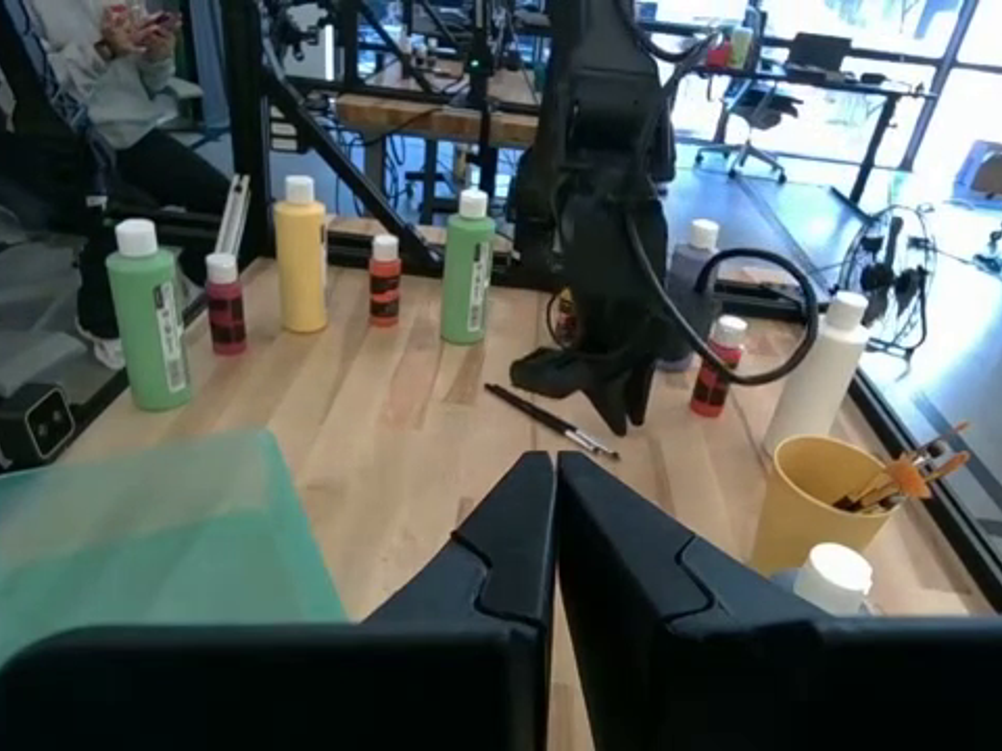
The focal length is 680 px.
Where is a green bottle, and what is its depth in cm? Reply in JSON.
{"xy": [142, 270], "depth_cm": 53.3}
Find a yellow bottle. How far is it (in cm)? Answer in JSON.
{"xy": [301, 215], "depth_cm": 66.4}
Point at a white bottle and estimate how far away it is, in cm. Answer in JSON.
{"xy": [833, 583], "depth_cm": 36.7}
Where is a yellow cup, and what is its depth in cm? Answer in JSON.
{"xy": [825, 468], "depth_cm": 47.7}
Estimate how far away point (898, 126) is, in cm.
439.1
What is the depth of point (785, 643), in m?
0.04
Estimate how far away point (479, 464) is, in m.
0.58
